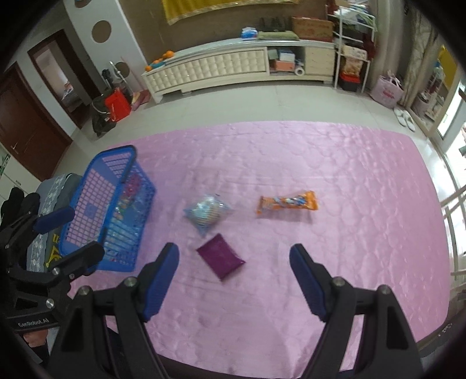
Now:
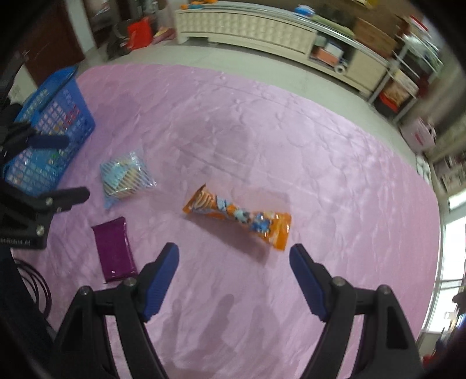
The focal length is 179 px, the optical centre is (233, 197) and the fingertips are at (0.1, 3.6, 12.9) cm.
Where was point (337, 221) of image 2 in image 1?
[340, 186]
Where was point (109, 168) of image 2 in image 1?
[195, 208]
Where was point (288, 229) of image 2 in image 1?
[315, 198]
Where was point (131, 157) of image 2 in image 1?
[208, 197]
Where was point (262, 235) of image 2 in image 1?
[304, 206]
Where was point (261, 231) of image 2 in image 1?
[303, 204]
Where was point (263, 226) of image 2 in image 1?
[302, 201]
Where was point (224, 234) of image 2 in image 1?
[284, 216]
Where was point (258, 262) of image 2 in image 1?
[308, 223]
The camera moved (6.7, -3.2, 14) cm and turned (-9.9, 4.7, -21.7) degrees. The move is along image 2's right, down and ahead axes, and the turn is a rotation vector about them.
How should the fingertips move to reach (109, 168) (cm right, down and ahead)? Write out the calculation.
Same point in image 1: (195, 208)
Lens distortion: too large to triangulate
Depth ≈ 18.6 cm
Right of the camera ≈ -15.8 cm
Down from the camera ≈ -3.8 cm
Offset = (right, down, depth) - fingertips = (-15.8, -3.8, 18.6) - (0.1, 3.6, 12.9) = (-15.9, -7.4, 5.7) cm
Between the fingers? no
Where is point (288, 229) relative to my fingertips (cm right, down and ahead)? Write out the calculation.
Same point in image 1: (315, 198)
Lens distortion: small
With the camera's turn undone = (315, 198) rotated by (9.9, -4.7, 21.7) degrees = (298, 195)
Parallax in y = 195 - 229 = -34 px
Pixels from centre = 195 - 197 = -2 px
Depth = (focal length · move down - pixels from centre · move ahead) / parallax = (179 · (-3.2) - (-2) · 14) / (-34) = (-572.8 - (-28)) / (-34) = -544.8 / (-34) = 16.0 cm
Right of the camera ≈ 5.1 cm
Down from the camera ≈ 2.9 cm
Offset = (right, down, depth) - fingertips = (5.1, 2.9, 16.0) - (0.1, 3.6, 12.9) = (5.0, -0.7, 3.1) cm
Between the fingers? no
